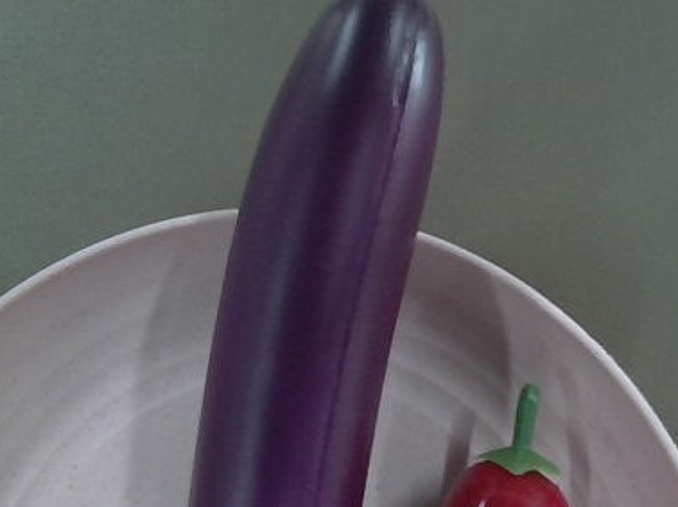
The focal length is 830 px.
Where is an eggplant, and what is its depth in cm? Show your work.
Location: (341, 167)
Opposite edges: (213, 341), (384, 373)
Size in pixels = √((384 - 213)² + (373 - 341)²) = 174 px
True size ≈ 3.7 cm
Distance = focal length · true size / size in pixels = 830 · 3.7 / 174 = 17.6 cm
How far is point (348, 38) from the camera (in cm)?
16.9
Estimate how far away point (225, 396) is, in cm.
17.1
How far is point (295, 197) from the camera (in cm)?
16.7
